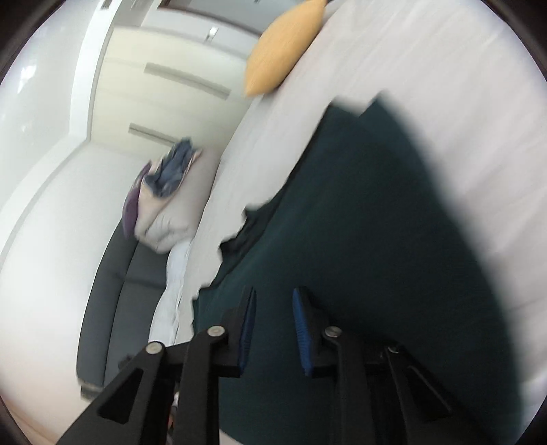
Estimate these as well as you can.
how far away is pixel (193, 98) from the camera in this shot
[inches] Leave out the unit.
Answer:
64.5
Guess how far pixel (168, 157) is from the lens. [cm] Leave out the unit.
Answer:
113.6
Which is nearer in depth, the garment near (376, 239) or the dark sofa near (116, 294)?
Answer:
garment
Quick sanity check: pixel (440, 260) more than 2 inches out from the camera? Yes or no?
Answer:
Yes
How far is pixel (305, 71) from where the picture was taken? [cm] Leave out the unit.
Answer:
34.9
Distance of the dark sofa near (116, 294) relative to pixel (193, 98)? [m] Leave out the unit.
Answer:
1.858
